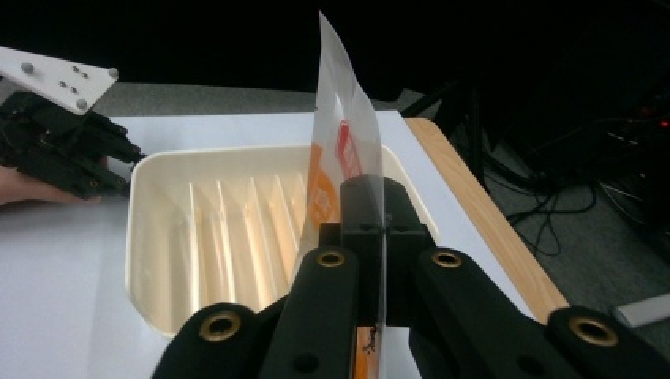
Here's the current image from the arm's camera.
For point (87,120) versus point (572,273), the deeper object is point (572,273).
Along the camera's viewing axis, point (315,73) is 1.39 metres out.
The camera depth at point (105,65) is 1.21 metres.
The range from the camera to point (225,146) is 0.43 metres.
The distance separating point (105,65) and point (315,73) is roughly 0.76 metres.
From the look of it, point (82,196) is 0.29 metres from the camera.
Seen from the camera, point (531,220) lies at a depth of 1.41 metres.
